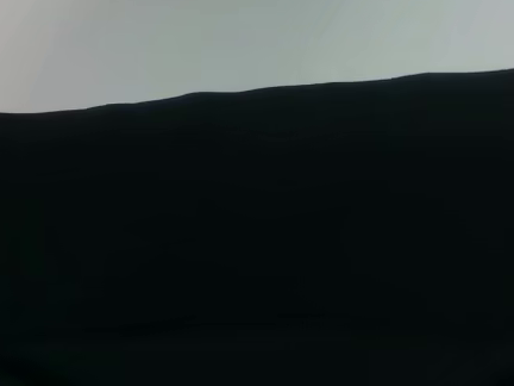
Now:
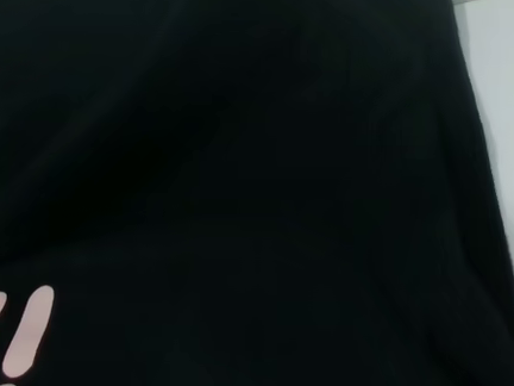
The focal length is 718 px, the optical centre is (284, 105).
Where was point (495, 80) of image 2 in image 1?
out of view
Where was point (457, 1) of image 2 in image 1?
out of view
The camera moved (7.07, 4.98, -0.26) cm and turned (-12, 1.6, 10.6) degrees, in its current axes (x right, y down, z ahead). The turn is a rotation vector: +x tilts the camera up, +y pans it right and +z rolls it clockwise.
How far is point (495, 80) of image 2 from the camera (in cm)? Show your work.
In image 1: out of view, so can't triangulate
Estimated depth: about 27.8 cm
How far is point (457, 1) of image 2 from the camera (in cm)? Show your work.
In image 1: out of view, so can't triangulate
Estimated depth: about 31.0 cm
